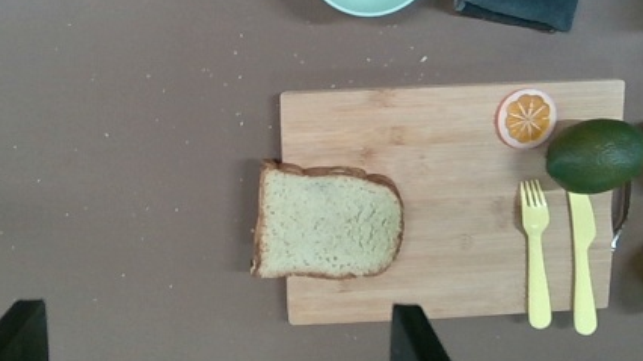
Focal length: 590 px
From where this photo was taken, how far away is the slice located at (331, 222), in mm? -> Approx. 556mm
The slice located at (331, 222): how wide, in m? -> Approx. 0.139m
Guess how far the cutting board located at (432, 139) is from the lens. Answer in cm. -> Approx. 56.1cm
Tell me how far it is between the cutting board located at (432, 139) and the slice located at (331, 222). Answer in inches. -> Approx. 4.9in
